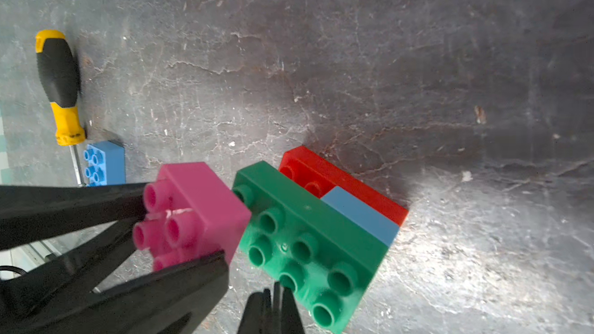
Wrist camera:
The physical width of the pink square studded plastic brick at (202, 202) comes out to 0.036 m.
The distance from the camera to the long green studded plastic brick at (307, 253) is 0.113 m.
